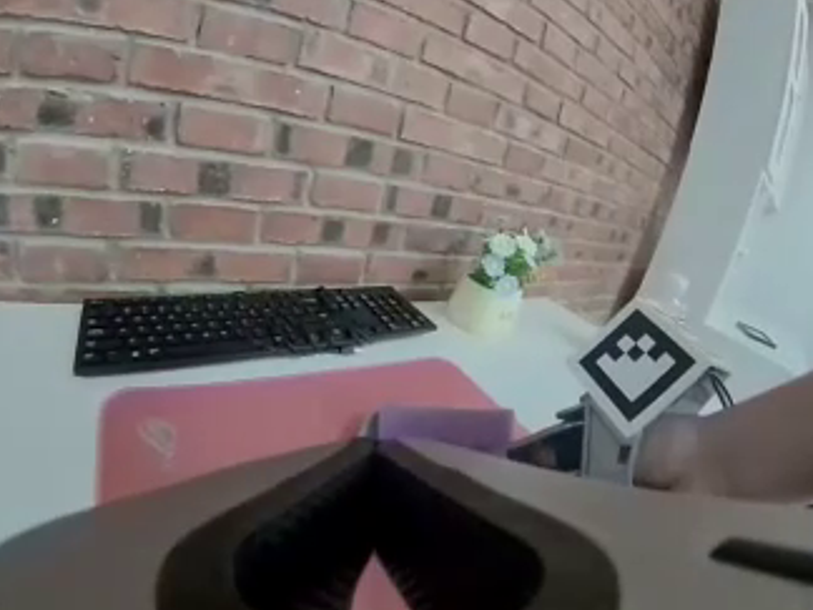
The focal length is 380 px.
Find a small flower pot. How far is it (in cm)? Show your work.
Location: (485, 312)
Endpoints: (451, 301), (517, 317)
Span in the image = √((517 − 451)² + (317 − 301)²) = 68 px
Actual span ≈ 11.4 cm
Distance = focal length × actual span / span in the image = 380 × 11.4 / 68 = 63.7 cm
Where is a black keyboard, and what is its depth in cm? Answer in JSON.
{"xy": [129, 335], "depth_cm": 34.9}
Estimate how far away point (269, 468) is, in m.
0.089
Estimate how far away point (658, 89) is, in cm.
89.4
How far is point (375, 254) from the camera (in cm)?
61.6
